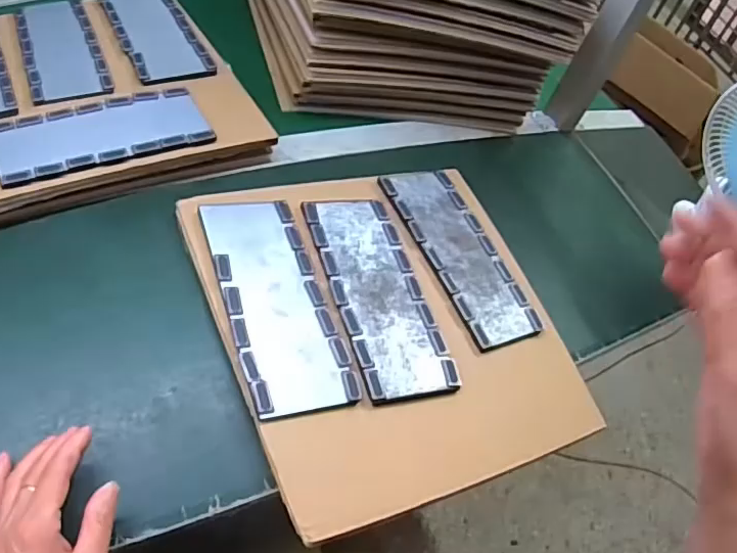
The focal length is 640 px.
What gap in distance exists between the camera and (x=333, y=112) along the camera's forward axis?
2.315 ft

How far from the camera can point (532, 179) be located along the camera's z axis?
2.454 feet

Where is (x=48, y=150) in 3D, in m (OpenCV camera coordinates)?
(-0.267, -0.116, 0.486)

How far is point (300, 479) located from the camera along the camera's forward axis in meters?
0.42

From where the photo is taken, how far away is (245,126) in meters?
0.58

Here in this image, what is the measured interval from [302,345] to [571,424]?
0.25 m

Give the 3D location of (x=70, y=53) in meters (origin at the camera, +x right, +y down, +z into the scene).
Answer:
(-0.292, -0.241, 0.572)

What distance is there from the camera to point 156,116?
1.808 ft

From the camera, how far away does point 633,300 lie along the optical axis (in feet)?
2.32

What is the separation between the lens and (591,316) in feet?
2.16

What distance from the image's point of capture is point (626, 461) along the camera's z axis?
149.9 centimetres

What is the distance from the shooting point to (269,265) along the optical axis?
51.7 cm

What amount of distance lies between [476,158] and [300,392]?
39.3cm

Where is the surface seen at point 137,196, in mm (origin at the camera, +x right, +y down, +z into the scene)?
(-197, -73, 522)
